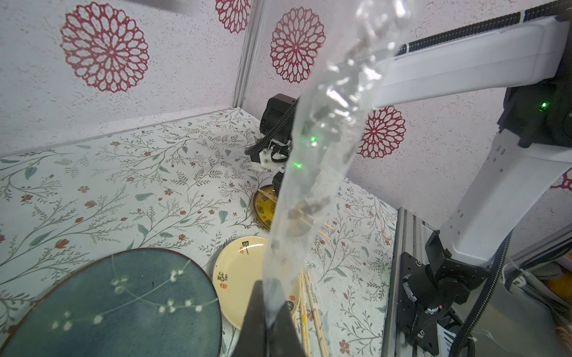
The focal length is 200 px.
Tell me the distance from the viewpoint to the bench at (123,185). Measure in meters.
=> around 0.405 m
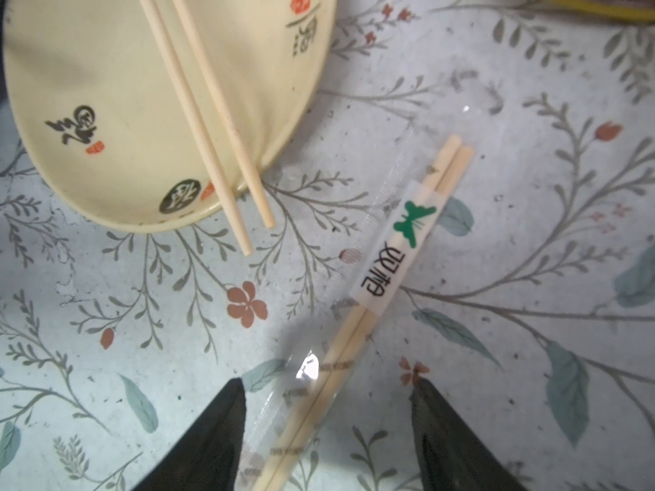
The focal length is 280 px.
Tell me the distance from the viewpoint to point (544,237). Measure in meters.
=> around 0.087 m
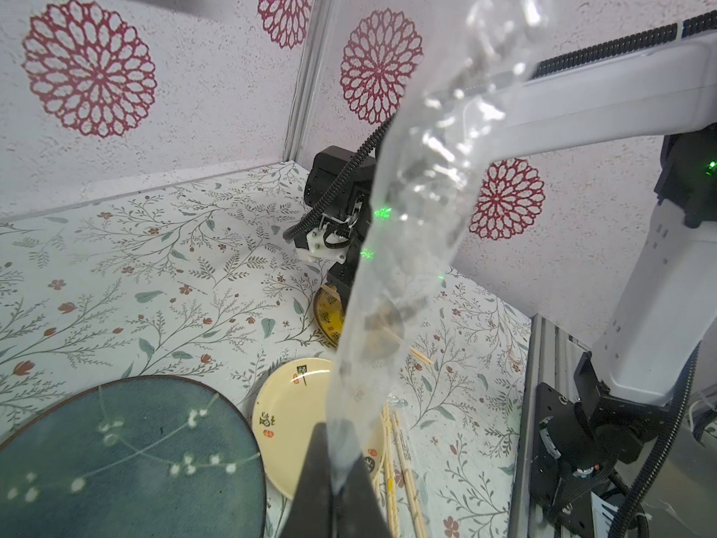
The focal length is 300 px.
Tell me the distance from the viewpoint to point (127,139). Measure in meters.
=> around 0.491 m
